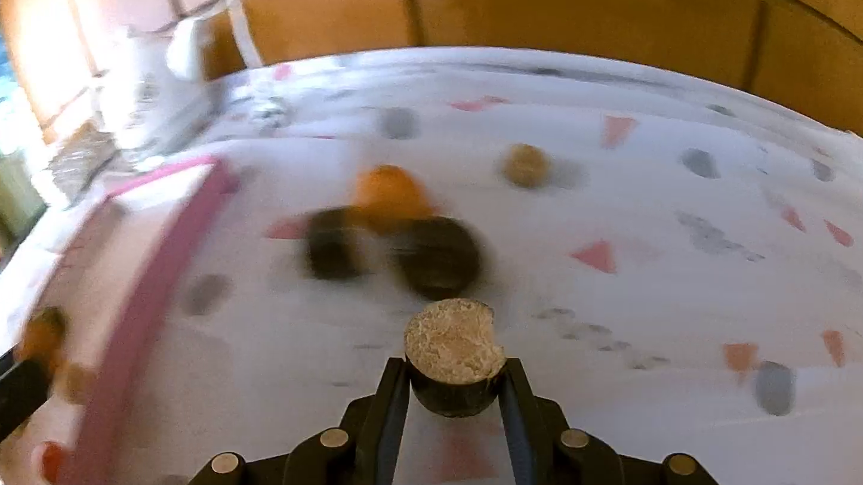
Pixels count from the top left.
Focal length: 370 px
Edge to edge, how wide is the small brown fruit in mm? No need to be exact. -> approx. 29 mm
Need depth of the small brown fruit from the camera. Report lengths in mm. No need to be exact. -> approx. 212 mm
